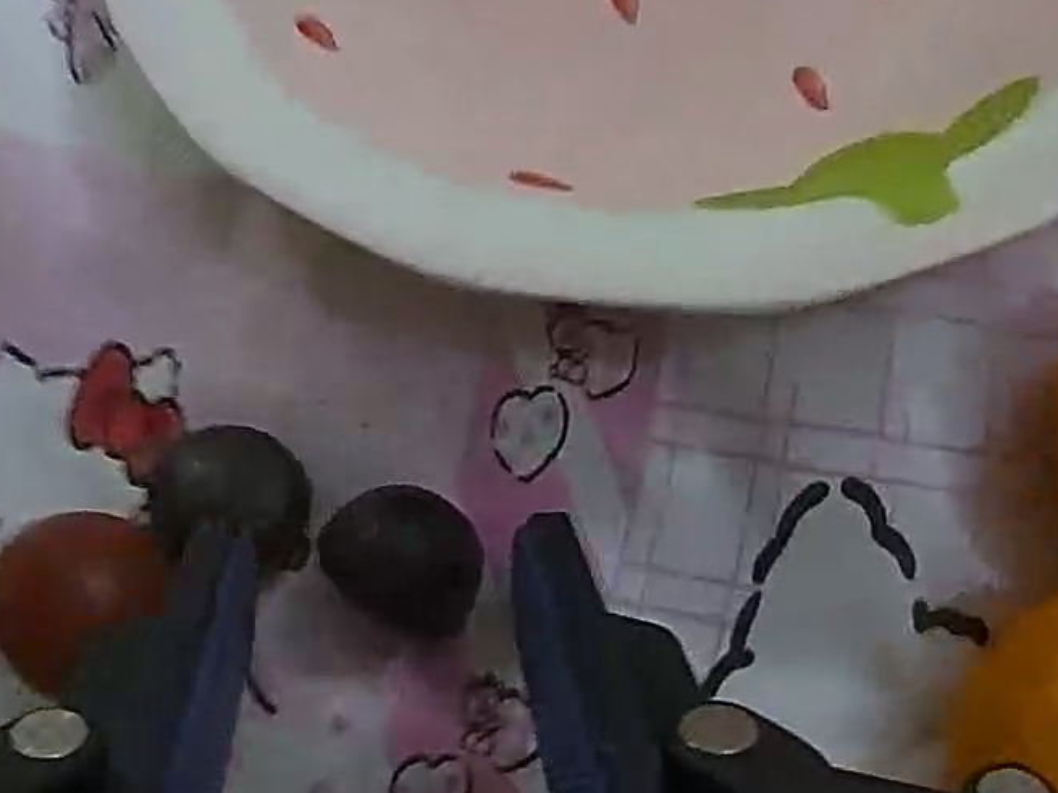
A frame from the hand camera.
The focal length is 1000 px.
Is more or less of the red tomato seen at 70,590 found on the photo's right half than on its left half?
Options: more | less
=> less
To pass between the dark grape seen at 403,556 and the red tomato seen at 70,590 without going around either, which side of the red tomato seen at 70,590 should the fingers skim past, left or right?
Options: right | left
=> right
